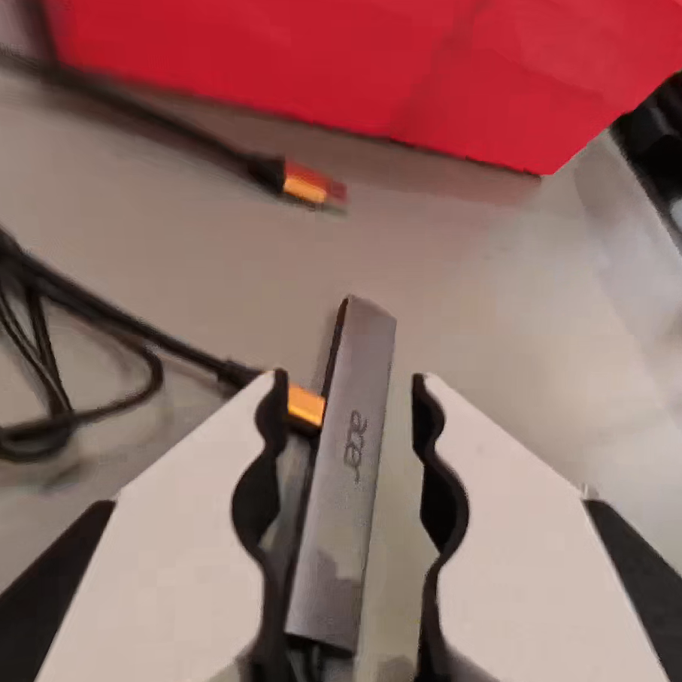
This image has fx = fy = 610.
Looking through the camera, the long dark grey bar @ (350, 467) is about 7.0 inches away.
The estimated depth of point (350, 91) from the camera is 10.6 inches.
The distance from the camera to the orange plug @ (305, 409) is 7.1 inches.
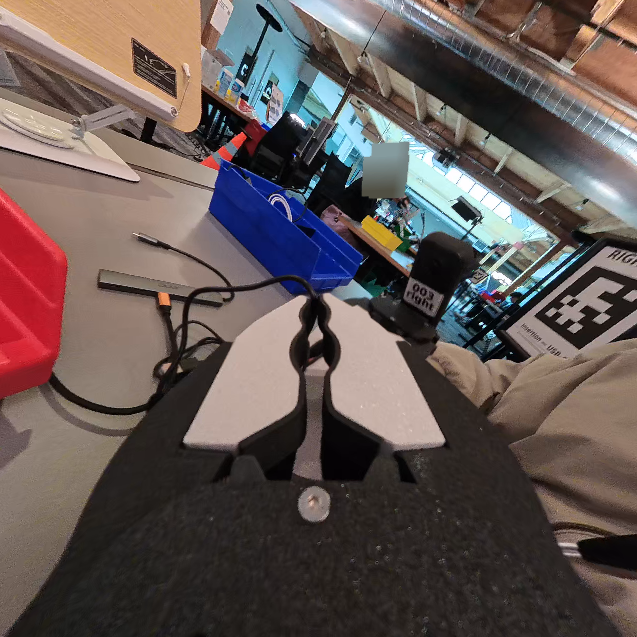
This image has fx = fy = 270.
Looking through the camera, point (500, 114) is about 131.1 inches away.
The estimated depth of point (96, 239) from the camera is 11.8 inches.
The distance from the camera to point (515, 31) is 120.9 inches.
